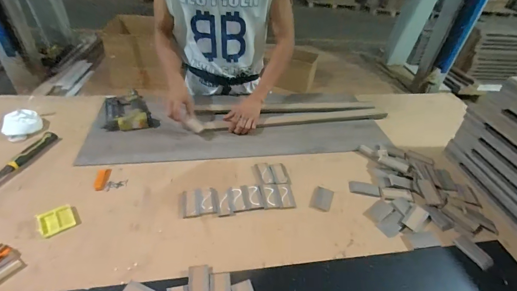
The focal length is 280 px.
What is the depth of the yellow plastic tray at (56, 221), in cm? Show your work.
Edge pixels: (37, 227), (74, 214)
Physical size ≈ 8.8 cm
Size in pixels = √((74 - 37)² + (227 - 214)²) = 39 px
Distance from the camera = focal length · physical size / size in pixels = 280 · 8.8 / 39 = 63.2 cm
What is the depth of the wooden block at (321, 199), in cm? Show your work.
Edge pixels: (325, 188), (318, 209)
Physical size ≈ 6.0 cm
Size in pixels = √((325 - 318)² + (209 - 188)²) = 22 px
Distance from the camera = focal length · physical size / size in pixels = 280 · 6.0 / 22 = 76.4 cm
